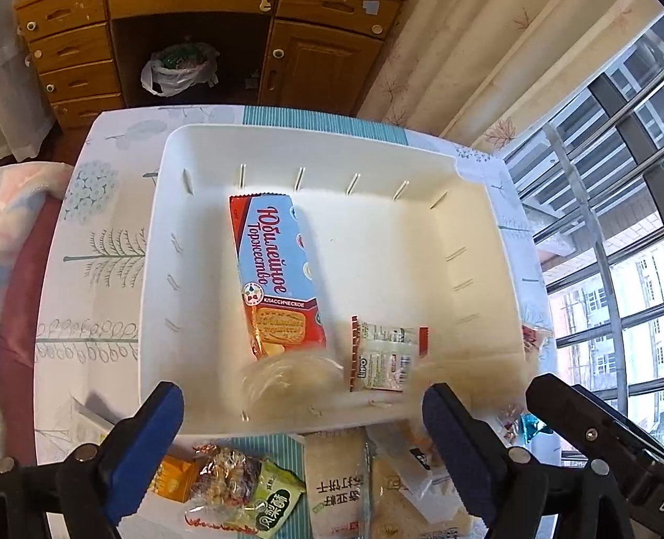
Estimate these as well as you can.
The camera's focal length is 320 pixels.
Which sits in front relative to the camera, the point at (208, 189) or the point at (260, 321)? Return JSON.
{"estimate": "point at (260, 321)"}

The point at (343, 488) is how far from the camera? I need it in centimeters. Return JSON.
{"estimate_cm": 24}

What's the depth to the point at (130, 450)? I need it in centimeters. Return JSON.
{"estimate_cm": 7}

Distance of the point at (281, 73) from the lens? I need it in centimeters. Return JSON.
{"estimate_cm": 90}

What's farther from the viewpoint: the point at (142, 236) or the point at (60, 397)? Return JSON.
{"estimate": "point at (142, 236)"}

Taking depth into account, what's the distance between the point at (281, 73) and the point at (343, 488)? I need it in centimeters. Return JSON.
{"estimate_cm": 107}

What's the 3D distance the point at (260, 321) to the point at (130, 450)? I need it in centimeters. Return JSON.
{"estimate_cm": 18}

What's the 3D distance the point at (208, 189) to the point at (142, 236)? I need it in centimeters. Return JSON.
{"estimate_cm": 8}

